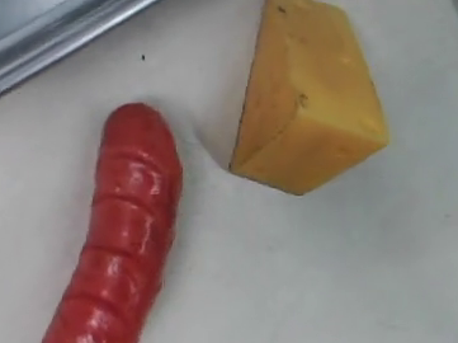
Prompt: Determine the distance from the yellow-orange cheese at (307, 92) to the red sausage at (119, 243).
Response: 7.3 centimeters.

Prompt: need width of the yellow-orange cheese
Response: 4.9 centimeters.

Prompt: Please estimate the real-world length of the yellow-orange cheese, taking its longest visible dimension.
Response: 7.0 centimeters.

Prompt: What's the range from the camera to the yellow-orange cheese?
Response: 19.0 centimeters.

